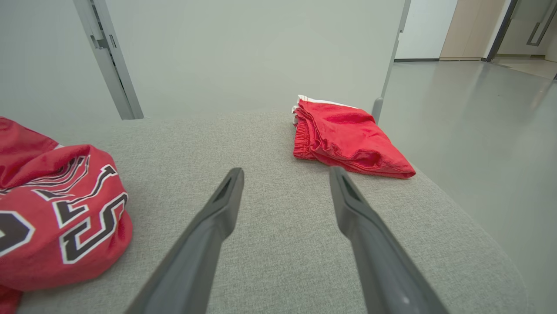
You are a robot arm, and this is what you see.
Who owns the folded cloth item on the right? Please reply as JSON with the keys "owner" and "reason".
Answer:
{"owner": null, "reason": "The photo doesn't show who the cloth item belongs to."}
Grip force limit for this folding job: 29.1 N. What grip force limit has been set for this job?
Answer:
The grip force limit is 29.1 N.
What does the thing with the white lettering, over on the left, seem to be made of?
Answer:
Some kind of soft fabric.
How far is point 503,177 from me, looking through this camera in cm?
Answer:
107.2 centimeters
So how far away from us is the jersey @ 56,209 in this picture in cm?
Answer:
15.5 centimeters
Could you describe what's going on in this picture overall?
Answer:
Two dark gripper fingers reach out over a pale grey, speckled surface. A folded red cloth item lies toward the far right, and a bunched red garment with white and black markings is on the left. Behind them are a pale panel and, to the right, a smooth grey floor leading to a doorway.
